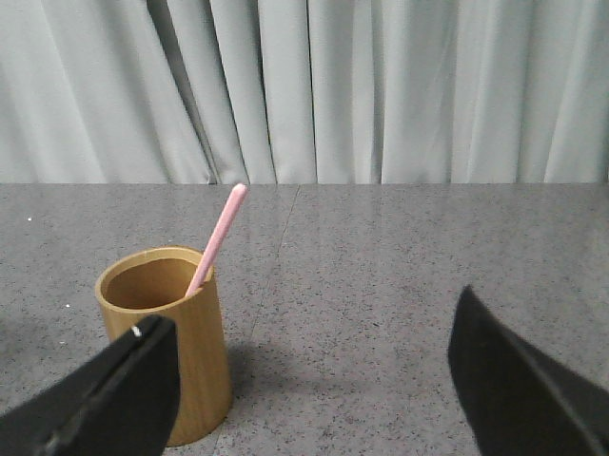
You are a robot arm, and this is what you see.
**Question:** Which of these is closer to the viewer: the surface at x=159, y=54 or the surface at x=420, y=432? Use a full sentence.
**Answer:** Of the surface at x=159, y=54 and the surface at x=420, y=432, the shallower in depth is the surface at x=420, y=432.

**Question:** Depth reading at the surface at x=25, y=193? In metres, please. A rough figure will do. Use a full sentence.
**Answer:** From the lens, the surface at x=25, y=193 is about 0.83 metres away.

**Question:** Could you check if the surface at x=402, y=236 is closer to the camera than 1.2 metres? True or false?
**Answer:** True.

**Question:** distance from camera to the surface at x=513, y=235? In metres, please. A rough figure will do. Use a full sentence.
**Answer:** The range from the camera to the surface at x=513, y=235 is 0.62 metres.

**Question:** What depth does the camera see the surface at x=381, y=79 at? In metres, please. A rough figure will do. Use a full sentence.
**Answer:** Seen from the camera, the surface at x=381, y=79 lies at a depth of 0.73 metres.

